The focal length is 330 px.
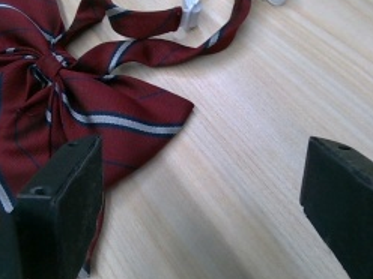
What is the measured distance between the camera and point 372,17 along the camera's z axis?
167 mm

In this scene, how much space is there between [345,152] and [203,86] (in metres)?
0.08

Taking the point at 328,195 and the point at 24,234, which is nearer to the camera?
the point at 24,234

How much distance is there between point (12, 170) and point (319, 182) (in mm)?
126

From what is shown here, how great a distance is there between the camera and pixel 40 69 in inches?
5.95

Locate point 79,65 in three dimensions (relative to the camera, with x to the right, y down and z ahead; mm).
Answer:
(-51, -35, 151)

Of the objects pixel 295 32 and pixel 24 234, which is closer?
pixel 24 234

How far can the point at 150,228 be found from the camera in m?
0.13

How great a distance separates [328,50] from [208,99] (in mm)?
64

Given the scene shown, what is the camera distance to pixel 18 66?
0.15m

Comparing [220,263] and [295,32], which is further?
[295,32]

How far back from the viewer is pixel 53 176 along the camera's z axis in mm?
71

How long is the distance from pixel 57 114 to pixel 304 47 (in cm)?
12.3

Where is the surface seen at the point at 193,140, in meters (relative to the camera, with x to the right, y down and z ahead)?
(0.003, 0.000, 0.148)

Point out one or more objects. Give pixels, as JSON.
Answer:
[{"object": "bow tie", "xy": [26, 102]}]

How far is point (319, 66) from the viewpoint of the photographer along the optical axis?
0.16 m

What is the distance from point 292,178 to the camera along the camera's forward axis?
138 millimetres

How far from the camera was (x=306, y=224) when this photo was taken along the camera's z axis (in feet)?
0.43
